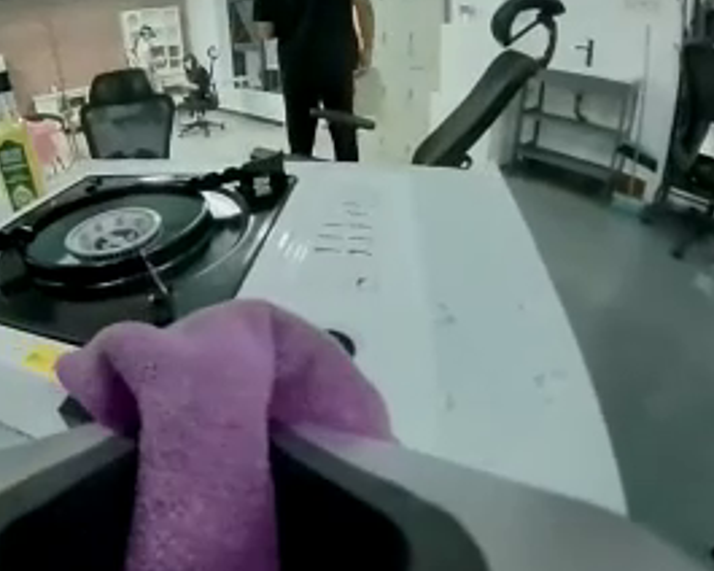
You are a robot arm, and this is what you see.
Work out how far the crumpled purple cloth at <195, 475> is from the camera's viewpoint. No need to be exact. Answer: The camera is 7 cm from the crumpled purple cloth at <195, 475>.
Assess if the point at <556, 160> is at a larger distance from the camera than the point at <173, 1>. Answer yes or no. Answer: No
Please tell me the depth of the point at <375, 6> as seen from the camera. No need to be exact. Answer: That's 293 cm.
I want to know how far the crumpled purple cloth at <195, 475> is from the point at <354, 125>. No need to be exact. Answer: About 148 cm, straight-line.
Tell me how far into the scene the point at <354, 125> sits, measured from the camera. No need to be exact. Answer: The camera is 143 cm from the point at <354, 125>.
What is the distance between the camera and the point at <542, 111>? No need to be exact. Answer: Around 278 cm.
